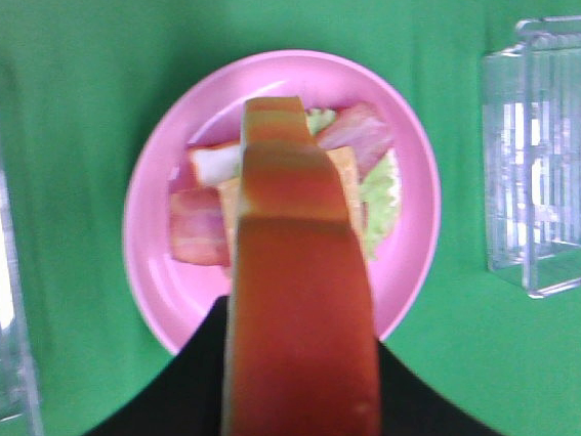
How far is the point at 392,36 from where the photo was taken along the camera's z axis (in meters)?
0.355

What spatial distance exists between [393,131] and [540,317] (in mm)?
237

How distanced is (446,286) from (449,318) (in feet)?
0.091

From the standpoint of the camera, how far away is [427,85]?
0.371 meters

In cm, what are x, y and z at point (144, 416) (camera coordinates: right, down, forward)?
(-2.0, 2.7, 7.1)

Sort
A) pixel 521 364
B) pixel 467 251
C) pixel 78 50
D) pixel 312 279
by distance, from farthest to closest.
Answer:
pixel 521 364 → pixel 467 251 → pixel 78 50 → pixel 312 279

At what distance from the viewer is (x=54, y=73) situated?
27.6cm

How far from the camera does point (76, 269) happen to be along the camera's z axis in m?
0.295

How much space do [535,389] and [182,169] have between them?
1.216 ft

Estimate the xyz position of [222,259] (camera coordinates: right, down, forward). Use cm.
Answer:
(-3.9, 2.4, 29.5)

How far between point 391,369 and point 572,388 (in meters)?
0.485

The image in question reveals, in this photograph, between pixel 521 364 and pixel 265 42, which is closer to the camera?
pixel 265 42

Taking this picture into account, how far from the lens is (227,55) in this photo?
1.024 ft

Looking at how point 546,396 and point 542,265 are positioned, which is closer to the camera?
point 542,265

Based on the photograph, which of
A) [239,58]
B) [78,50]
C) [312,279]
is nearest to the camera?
[312,279]

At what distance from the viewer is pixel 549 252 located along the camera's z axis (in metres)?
0.442

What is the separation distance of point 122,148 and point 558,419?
1.483ft

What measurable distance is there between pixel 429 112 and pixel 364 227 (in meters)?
0.110

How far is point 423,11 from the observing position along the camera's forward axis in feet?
1.186

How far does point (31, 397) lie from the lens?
29.4cm

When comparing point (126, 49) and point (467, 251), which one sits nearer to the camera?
point (126, 49)

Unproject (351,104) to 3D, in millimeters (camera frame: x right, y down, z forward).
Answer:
(39, -73, 323)

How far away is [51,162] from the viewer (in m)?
0.282
